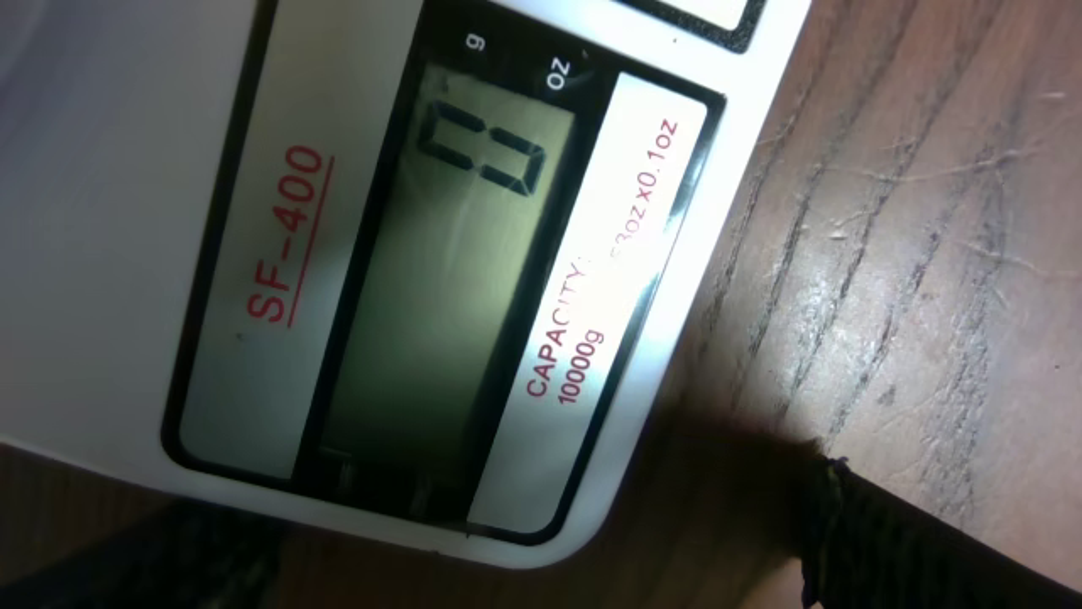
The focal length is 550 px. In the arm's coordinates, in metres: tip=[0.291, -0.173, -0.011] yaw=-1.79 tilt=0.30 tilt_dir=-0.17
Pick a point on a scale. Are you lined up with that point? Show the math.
Scale: at (366, 205)
Spot straight below the gripper: (539, 499)
Offset right in the picture ~ -0.022 m
Offset up in the picture ~ 0.049 m
Picture right, in the arm's axes = (cos(yaw), sin(yaw)) = (cos(-1.79), sin(-1.79)) = (-0.217, -0.976)
Picture up, in the arm's axes = (-sin(yaw), cos(yaw)) = (0.976, -0.217)
Move = offset right * picture right + offset up * picture up = -0.022 * (-0.217, -0.976) + 0.049 * (0.976, -0.217) = (0.053, 0.011) m
Target = tip + move = (0.291, -0.173) + (0.053, 0.011) = (0.344, -0.162) m
Distance to move = sqrt(0.053**2 + 0.011**2) = 0.054 m
Lined up (within 0.02 m)? 0.054 >= 0.02, so no
